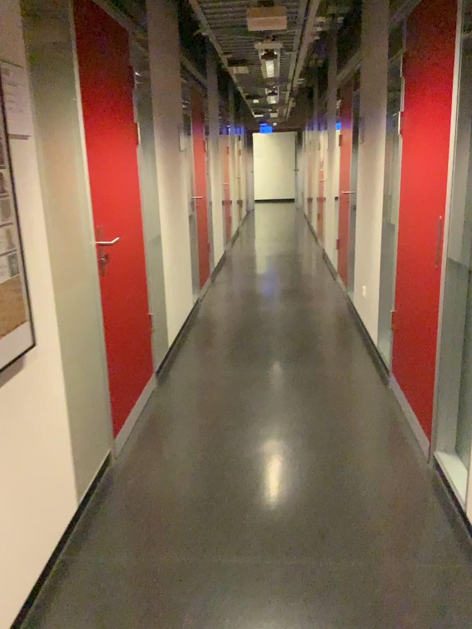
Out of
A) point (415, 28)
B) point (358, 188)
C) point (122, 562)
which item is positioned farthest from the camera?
point (358, 188)

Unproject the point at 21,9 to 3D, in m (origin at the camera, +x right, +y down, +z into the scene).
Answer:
(-0.72, -1.03, 1.95)

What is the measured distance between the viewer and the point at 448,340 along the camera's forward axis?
245 cm

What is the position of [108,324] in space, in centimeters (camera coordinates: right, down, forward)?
(-61, 5, 279)

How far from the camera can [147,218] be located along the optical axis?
377cm

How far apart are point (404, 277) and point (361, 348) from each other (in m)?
1.19

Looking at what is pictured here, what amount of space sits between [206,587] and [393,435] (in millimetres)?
1406

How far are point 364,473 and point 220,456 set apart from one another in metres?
0.69

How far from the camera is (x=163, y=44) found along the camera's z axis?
13.4 feet

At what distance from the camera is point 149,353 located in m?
3.70

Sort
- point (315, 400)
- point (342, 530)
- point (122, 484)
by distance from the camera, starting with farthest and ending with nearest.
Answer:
1. point (315, 400)
2. point (122, 484)
3. point (342, 530)

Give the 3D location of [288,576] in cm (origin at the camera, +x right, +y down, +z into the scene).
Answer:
(18, 91, 201)

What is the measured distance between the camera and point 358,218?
479cm

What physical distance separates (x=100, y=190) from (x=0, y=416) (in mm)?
1360

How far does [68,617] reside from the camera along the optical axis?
6.08 feet

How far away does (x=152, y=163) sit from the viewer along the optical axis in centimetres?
388

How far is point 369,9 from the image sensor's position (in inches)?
161

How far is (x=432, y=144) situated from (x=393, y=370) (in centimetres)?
136

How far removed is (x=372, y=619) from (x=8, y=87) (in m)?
1.97

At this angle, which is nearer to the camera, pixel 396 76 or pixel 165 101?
pixel 396 76

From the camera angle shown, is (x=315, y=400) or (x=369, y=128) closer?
(x=315, y=400)

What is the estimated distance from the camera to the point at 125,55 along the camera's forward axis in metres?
2.96
